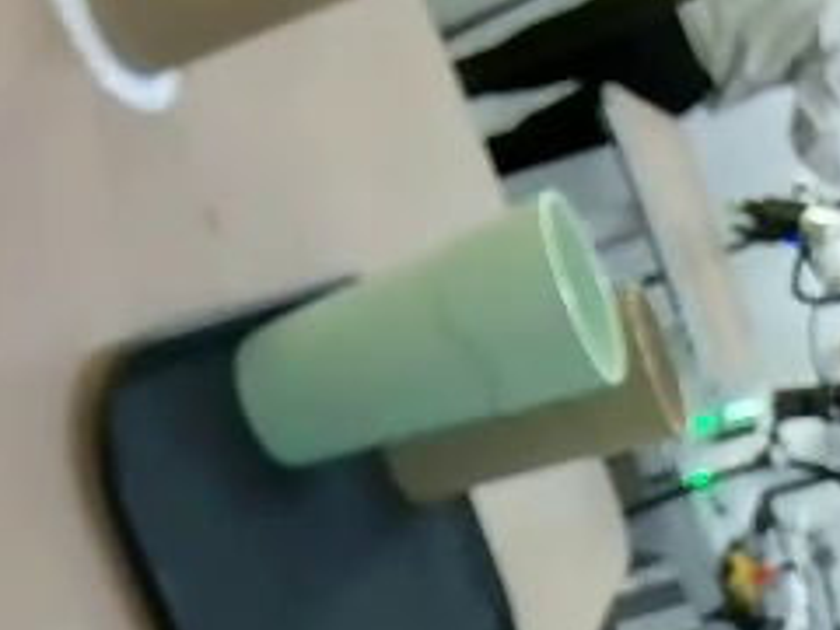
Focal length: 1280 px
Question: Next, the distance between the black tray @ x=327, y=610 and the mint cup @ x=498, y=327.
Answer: 16 centimeters

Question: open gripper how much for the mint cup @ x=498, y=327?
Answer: 7 centimeters

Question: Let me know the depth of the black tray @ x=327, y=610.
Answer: 58 centimeters

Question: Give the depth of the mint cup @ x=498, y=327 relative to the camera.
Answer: 51 centimeters

